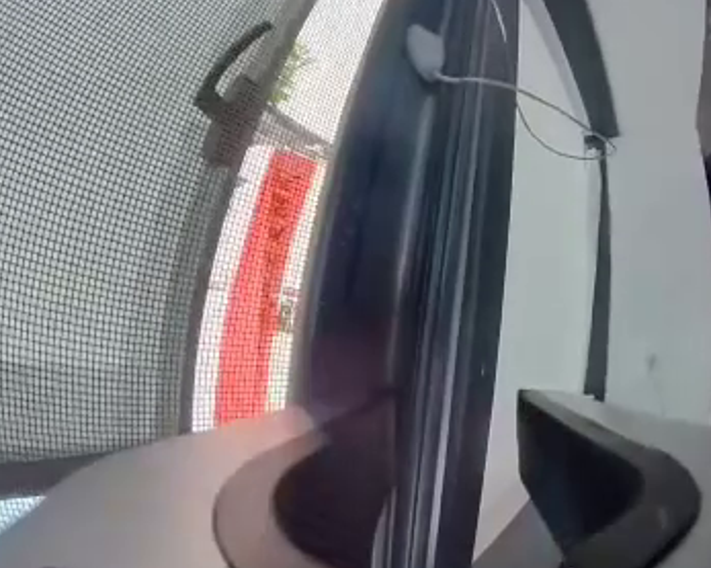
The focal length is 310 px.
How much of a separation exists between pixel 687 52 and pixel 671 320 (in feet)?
2.300

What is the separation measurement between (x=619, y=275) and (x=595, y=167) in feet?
1.169

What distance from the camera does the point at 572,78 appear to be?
0.526 meters

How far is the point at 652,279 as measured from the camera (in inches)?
22.82

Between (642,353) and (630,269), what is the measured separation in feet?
0.786

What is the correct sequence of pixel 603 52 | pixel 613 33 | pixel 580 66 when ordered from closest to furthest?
pixel 613 33 → pixel 603 52 → pixel 580 66

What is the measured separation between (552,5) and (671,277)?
2.491 feet

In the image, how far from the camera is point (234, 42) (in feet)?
1.125

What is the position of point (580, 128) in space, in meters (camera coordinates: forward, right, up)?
(0.692, 0.662, 0.476)

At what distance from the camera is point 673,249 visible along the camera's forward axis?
21.34 inches

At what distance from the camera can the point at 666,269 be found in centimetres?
55.2

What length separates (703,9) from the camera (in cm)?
19.4

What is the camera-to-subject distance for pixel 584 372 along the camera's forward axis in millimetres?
678

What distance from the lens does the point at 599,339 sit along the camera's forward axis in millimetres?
666

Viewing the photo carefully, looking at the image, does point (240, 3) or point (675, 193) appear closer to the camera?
point (240, 3)

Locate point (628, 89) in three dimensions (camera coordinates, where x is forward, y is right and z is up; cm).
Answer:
(48.2, 66.4, 50.0)

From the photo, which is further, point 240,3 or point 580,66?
point 580,66

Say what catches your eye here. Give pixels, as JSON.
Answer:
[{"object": "bar", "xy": [431, 230]}, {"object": "red banner", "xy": [265, 265]}]
